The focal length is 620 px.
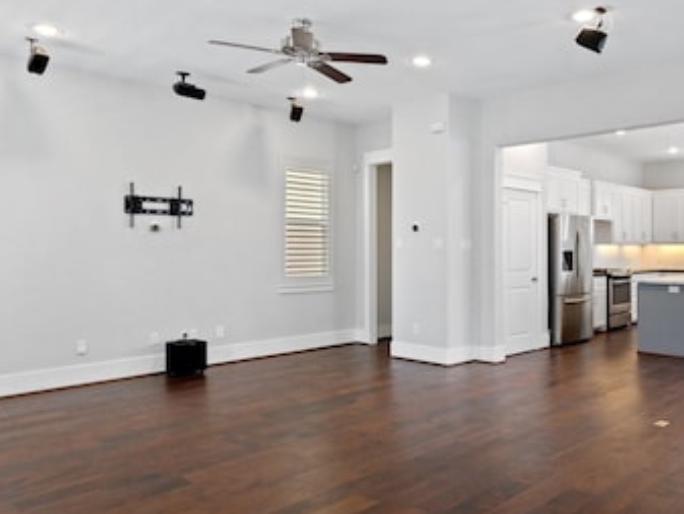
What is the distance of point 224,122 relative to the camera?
7.31 meters

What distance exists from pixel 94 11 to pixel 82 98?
1709mm

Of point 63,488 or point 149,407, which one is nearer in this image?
point 63,488

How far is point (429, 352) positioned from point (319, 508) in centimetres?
395

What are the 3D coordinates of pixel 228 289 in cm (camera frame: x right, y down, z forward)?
(-120, 36, 733)

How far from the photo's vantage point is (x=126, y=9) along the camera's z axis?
4.79 meters

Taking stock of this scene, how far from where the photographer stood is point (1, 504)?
3472 millimetres

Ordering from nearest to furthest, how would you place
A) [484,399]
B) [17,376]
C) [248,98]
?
1. [484,399]
2. [17,376]
3. [248,98]

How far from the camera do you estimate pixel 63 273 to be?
6.33 meters

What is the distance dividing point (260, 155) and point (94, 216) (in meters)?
1.95

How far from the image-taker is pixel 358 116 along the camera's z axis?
8.01 meters

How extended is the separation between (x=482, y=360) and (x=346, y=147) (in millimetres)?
3430

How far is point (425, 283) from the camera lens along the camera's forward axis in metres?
6.98

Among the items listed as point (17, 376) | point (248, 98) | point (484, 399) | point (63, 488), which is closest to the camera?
point (63, 488)

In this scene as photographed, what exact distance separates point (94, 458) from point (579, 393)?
361 centimetres

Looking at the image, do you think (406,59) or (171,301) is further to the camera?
(171,301)

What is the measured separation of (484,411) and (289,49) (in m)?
3.03

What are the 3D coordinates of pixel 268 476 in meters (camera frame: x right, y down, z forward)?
(-0.37, 1.21, 3.58)

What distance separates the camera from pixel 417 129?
698cm

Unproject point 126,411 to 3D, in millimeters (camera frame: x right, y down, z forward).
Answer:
(-1613, 1199, 5270)

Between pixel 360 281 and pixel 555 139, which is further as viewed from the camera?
pixel 360 281

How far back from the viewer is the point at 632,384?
5.27 meters

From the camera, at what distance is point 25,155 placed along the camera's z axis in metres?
6.14
